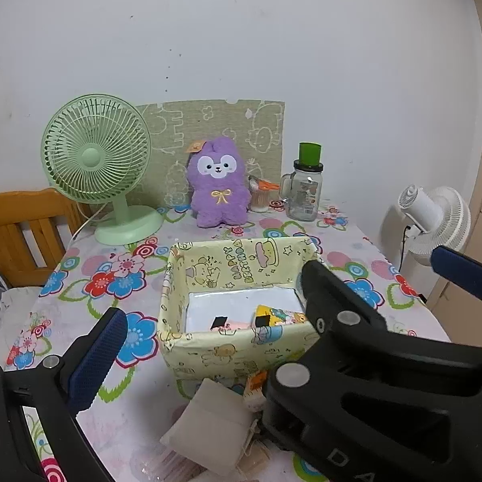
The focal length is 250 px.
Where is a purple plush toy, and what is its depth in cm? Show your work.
Pixel: (216, 171)
Endpoints: (191, 185), (245, 178)
Span in pixels = sqrt((245 - 191)**2 + (185 - 178)**2) = 54 px
Actual span ~ 12.7 cm
Depth = focal length * actual span / span in pixels = 250 * 12.7 / 54 = 58.8 cm
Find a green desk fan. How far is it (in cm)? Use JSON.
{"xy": [95, 144], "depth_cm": 35.7}
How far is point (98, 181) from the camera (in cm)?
39.8
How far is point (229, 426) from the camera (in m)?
0.18
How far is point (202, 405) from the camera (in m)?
0.19
